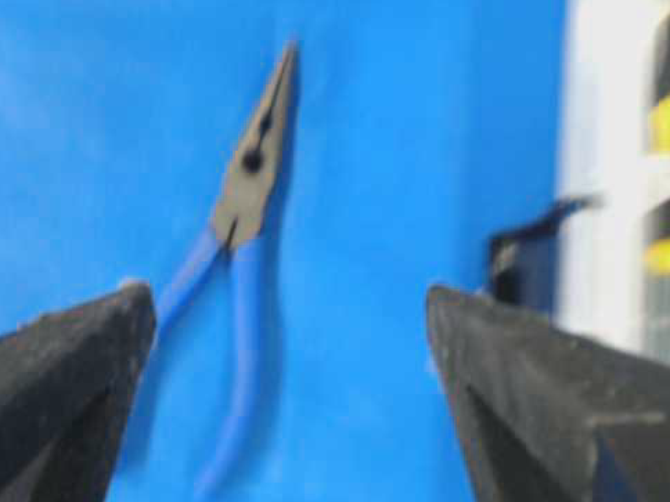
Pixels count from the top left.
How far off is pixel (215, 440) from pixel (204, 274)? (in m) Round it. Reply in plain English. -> Looks like 0.06 metres.
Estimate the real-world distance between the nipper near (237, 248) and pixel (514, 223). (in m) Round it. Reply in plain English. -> The distance is about 0.09 metres.
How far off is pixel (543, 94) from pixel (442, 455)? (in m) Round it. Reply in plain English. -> ~0.13 metres
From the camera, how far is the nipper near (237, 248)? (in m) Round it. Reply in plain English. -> It's about 0.31 metres away.
